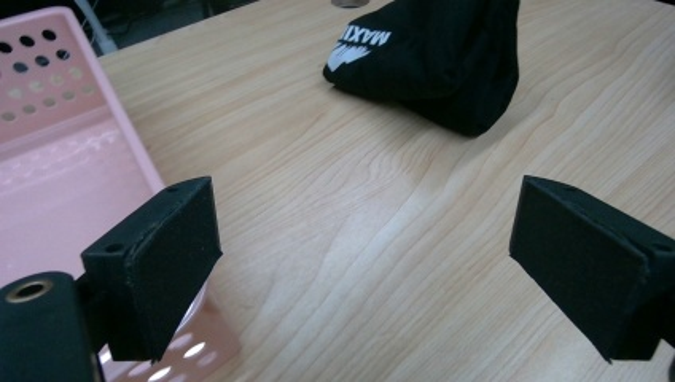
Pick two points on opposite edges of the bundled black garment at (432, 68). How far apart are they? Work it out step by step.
Physical span: about 15.2 cm
Edges: (325, 68), (516, 68)
Span in pixels = 516 - 325 = 191 px
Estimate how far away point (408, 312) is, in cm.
18.7
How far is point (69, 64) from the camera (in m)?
0.282
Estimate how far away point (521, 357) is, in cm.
17.0
